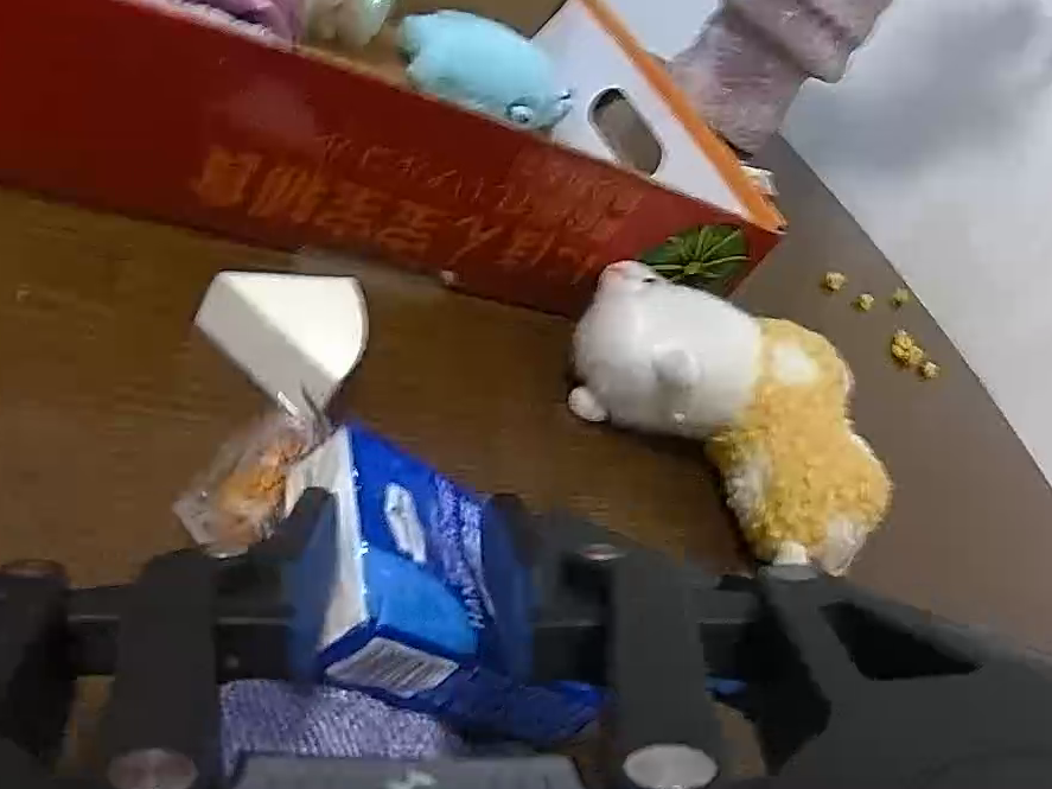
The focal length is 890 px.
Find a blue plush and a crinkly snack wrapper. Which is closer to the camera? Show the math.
Blue plush: at (477, 75), depth ≈ 41.7 cm
Crinkly snack wrapper: at (241, 478), depth ≈ 19.3 cm
Depths: 19.3 < 41.7
Answer: crinkly snack wrapper
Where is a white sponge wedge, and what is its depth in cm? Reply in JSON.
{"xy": [288, 335], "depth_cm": 22.6}
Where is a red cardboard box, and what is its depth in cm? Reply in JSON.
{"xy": [229, 157], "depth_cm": 24.8}
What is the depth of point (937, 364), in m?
0.605
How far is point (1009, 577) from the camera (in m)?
0.414
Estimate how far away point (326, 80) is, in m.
0.236
